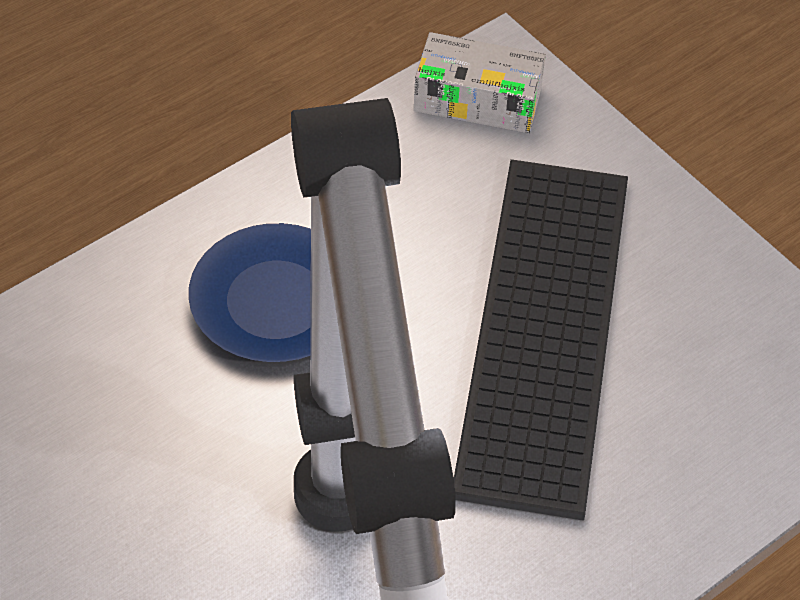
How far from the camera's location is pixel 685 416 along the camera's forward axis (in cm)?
186.6

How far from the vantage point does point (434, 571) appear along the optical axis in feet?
4.266

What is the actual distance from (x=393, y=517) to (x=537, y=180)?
808 millimetres

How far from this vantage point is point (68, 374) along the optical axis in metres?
1.877

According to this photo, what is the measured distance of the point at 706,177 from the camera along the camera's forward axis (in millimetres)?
3058

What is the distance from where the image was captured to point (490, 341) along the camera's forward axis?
1.894 metres

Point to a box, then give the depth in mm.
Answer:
(478, 82), 2056 mm

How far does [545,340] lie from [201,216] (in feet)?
1.309

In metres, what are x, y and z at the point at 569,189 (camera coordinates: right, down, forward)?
(0.184, -0.120, 2.019)

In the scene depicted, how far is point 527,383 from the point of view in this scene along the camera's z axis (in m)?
1.865

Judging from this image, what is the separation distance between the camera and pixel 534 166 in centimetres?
204.2

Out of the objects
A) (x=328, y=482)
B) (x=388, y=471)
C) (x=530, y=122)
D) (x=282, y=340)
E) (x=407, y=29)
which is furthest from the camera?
(x=407, y=29)

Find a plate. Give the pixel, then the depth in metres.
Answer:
(256, 292), 1.940 metres

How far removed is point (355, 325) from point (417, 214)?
71.8 centimetres

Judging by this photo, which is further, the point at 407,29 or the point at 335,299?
the point at 407,29

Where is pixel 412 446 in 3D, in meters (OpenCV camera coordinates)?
(0.009, 0.101, 1.287)

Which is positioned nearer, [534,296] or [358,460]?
[358,460]

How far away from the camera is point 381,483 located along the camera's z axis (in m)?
1.274

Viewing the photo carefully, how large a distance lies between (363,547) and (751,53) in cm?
173.1
